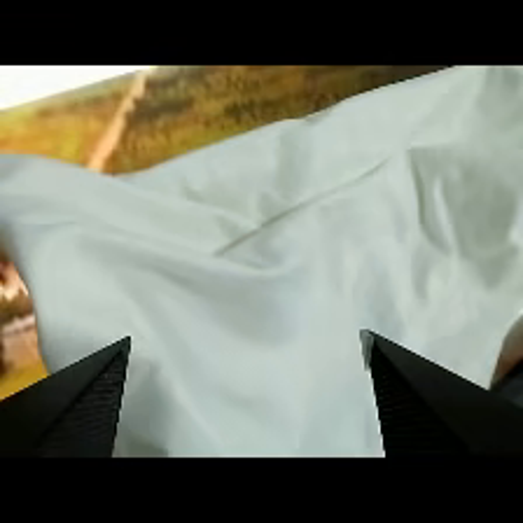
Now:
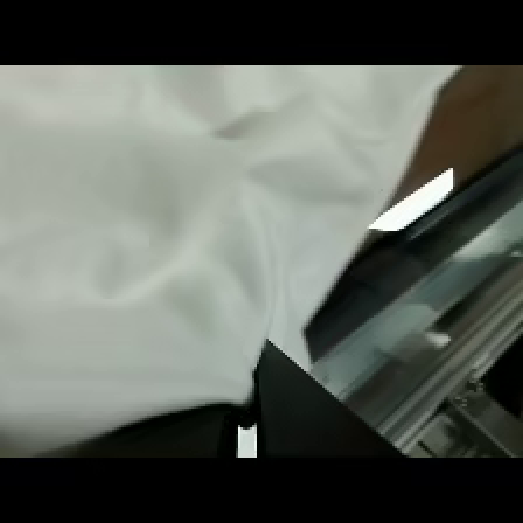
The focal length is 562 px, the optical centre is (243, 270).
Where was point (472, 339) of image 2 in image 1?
out of view
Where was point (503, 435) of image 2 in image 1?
out of view
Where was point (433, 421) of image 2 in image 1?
out of view
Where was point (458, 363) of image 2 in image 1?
out of view
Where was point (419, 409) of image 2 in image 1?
out of view
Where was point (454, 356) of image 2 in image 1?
out of view
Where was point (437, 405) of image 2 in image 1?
out of view
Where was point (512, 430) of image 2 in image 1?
out of view
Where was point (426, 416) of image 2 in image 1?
out of view
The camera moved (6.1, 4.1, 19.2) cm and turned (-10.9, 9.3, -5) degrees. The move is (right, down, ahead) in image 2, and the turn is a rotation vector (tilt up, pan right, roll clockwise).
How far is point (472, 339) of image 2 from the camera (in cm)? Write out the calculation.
Match in image 1: out of view, so can't triangulate
Estimated depth ~ 43.3 cm
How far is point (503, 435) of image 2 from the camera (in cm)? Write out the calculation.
Match in image 1: out of view, so can't triangulate
Estimated depth ~ 38.3 cm
